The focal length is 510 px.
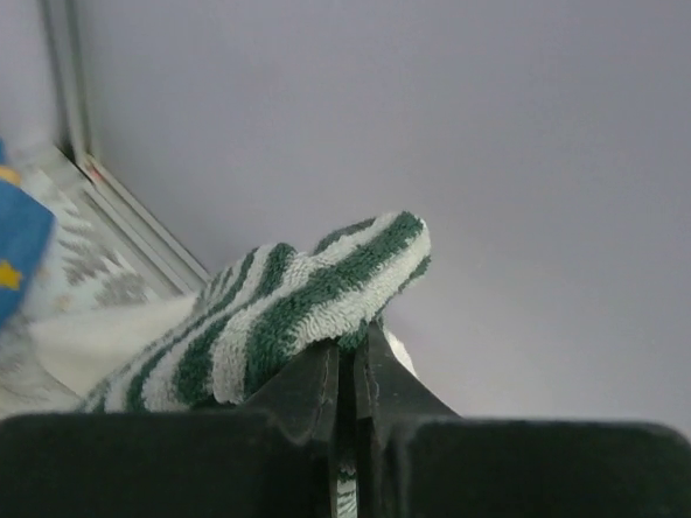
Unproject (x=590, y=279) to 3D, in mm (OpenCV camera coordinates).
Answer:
(138, 12, 284)

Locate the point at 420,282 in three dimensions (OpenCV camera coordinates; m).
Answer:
(0.055, 0.018, 0.370)

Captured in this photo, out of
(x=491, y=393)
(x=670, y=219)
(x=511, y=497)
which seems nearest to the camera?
(x=511, y=497)

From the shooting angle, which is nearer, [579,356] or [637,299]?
[637,299]

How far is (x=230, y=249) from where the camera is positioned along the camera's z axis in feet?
1.685

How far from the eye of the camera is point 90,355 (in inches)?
16.35

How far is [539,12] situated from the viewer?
22.7 cm

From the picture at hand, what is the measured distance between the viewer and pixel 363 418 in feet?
0.245

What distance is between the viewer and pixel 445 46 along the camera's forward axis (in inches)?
10.33

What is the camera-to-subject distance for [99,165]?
1.908 feet

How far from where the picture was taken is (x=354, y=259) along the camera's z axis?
0.460ft

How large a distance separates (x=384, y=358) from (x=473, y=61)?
0.667 ft

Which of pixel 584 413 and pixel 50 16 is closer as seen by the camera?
pixel 584 413

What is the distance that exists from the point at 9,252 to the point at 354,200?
31.2 cm

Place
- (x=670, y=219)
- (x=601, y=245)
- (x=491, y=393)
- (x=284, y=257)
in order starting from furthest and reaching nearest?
1. (x=491, y=393)
2. (x=601, y=245)
3. (x=670, y=219)
4. (x=284, y=257)

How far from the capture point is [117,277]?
0.507 m

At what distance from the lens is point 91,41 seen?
0.459 meters

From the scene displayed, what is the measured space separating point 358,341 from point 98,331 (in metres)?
0.374

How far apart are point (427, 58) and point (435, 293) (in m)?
0.164

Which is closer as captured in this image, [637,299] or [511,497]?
[511,497]

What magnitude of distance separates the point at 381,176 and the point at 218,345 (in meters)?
0.245

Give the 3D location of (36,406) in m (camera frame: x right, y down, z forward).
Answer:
(-0.261, 0.125, 0.425)

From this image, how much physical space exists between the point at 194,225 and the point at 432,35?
348 mm
